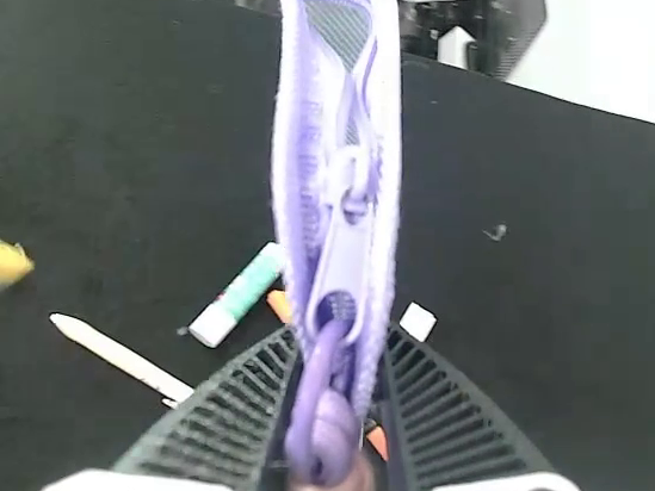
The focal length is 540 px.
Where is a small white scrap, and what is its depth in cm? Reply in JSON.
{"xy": [416, 321], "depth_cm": 39.7}
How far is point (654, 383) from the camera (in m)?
0.42
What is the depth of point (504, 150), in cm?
48.8
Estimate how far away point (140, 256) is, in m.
0.37
